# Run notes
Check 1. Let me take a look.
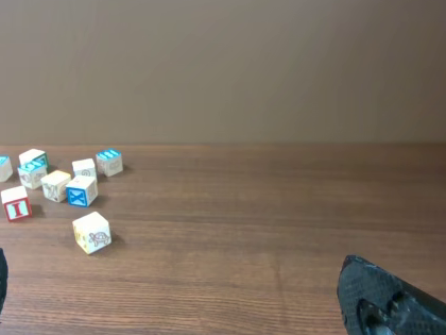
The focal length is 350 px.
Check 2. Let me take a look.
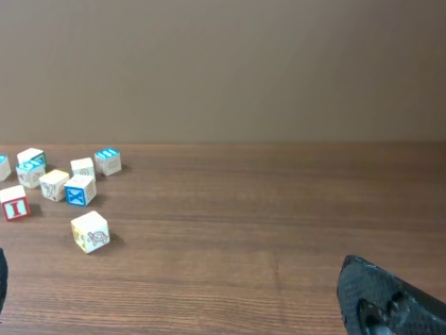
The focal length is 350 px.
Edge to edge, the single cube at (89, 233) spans 1.6 inches.
